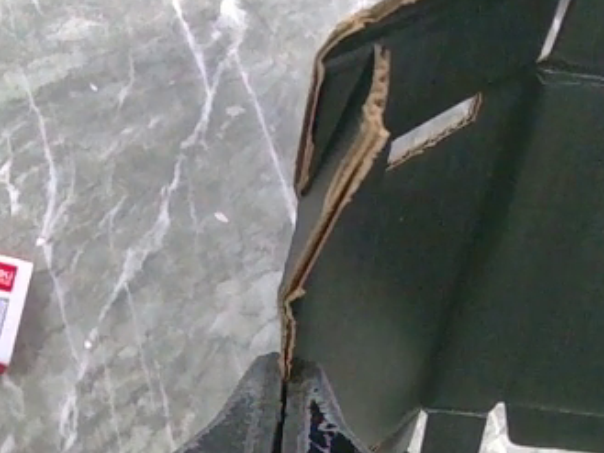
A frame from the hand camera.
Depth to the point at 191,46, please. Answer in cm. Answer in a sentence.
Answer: The distance from the camera to the point at 191,46 comes out to 36.8 centimeters.
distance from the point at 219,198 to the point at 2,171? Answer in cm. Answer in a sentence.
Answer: Between the point at 219,198 and the point at 2,171, the distance is 8.6 centimeters.
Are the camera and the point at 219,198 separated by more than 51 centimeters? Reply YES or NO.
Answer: NO
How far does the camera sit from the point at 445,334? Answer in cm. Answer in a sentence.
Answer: From where the picture was taken, the point at 445,334 is about 21.8 centimeters away.
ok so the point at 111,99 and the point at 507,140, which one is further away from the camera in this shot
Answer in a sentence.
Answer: Of the point at 111,99 and the point at 507,140, the more distant from the viewpoint is the point at 111,99.
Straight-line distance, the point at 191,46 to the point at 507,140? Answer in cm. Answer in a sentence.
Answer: The segment joining the point at 191,46 and the point at 507,140 has a length of 21.8 centimeters.
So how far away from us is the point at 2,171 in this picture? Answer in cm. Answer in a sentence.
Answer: In this image, the depth of the point at 2,171 is roughly 30.6 centimeters.
